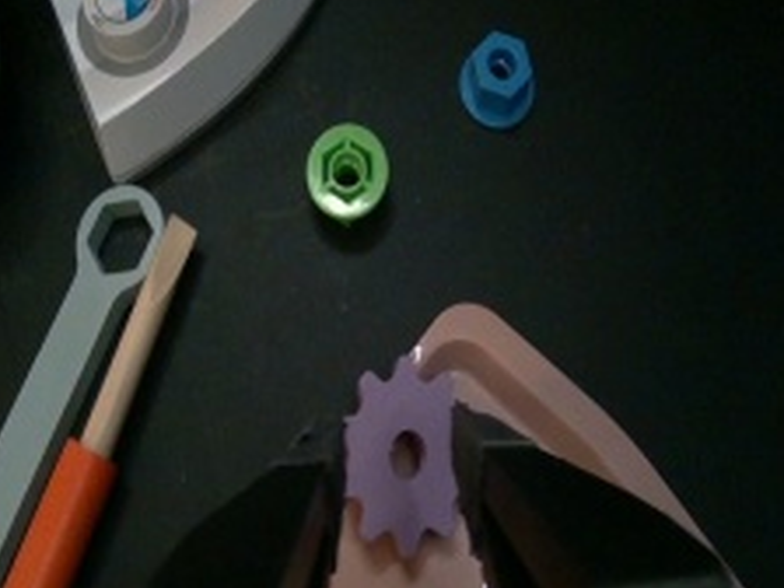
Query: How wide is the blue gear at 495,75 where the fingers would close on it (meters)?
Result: 0.032m.
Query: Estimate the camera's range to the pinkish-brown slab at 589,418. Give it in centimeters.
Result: 20.5cm.
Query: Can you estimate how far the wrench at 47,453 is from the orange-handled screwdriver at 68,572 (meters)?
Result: 0.035m.
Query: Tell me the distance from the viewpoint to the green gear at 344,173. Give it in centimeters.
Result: 23.1cm.
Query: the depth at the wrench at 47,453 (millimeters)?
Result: 199mm.
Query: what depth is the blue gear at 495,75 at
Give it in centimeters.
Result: 24.8cm.
